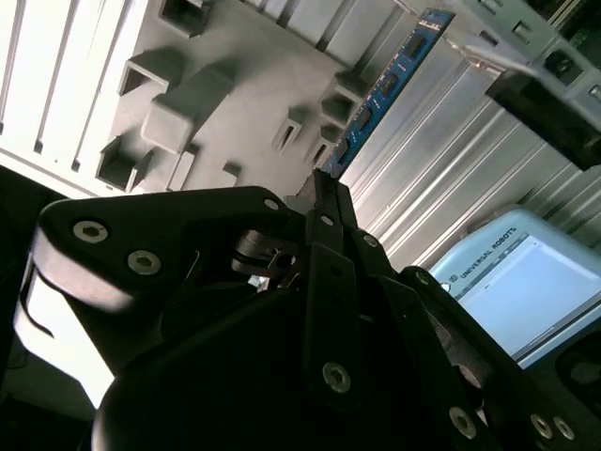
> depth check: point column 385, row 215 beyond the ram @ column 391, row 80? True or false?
True.
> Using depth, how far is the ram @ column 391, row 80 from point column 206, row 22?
Approximately 22.0 cm.
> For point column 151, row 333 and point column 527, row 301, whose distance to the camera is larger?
Point column 527, row 301.
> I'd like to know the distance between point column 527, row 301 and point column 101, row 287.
Approximately 51.3 cm.
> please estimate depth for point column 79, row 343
Approximately 7.2 cm.
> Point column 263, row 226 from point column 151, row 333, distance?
Approximately 4.6 cm.
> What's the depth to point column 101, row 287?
Approximately 6.9 cm.
